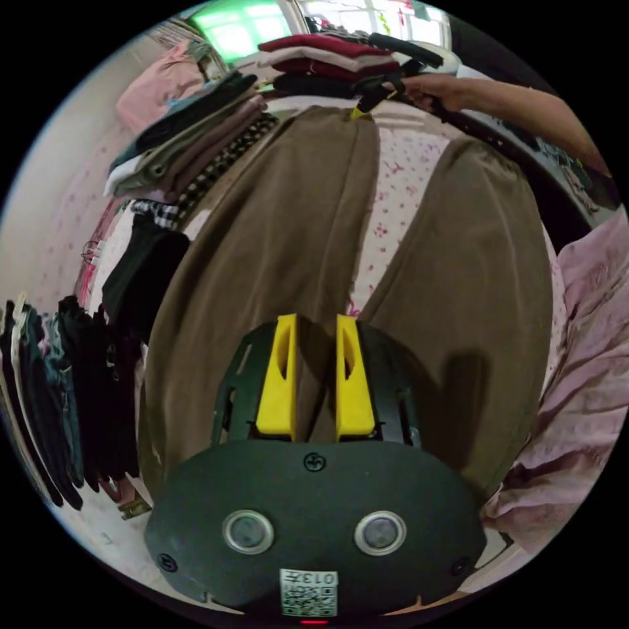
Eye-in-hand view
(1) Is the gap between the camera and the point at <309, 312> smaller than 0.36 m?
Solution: yes
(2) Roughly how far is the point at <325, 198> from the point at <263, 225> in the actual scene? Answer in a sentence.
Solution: From the point at <325, 198> to the point at <263, 225> it is 0.101 m.
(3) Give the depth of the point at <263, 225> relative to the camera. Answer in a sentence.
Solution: The point at <263, 225> sits 0.245 m from the camera.
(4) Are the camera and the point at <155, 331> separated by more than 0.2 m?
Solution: yes
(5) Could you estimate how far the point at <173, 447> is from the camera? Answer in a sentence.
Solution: The distance from the camera to the point at <173, 447> is 0.227 m.
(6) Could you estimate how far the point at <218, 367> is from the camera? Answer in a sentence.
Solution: The depth of the point at <218, 367> is 0.233 m.
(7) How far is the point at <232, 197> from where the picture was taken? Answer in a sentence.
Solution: In this image, the depth of the point at <232, 197> is roughly 0.245 m.
